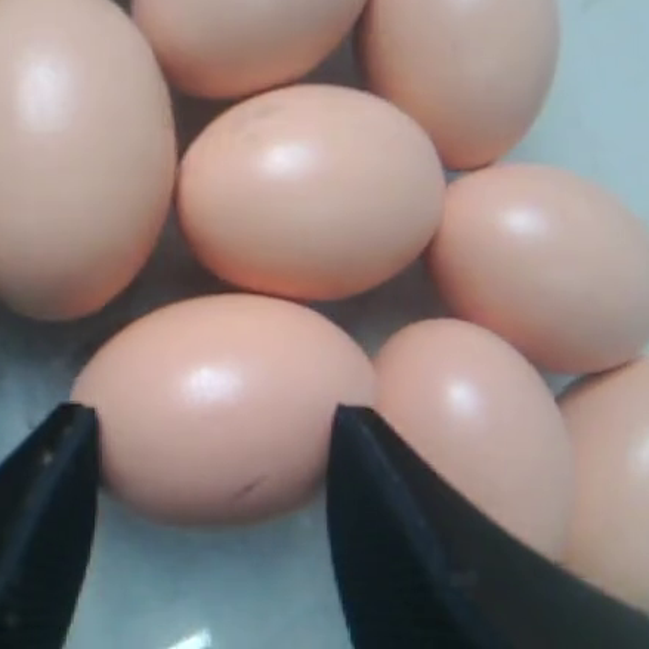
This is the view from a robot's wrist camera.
Question: If the end effector should aim straight at the brown eggs, what in-plane move is needed?
Answer: 0.1 cm right and 1.2 cm up should do it.

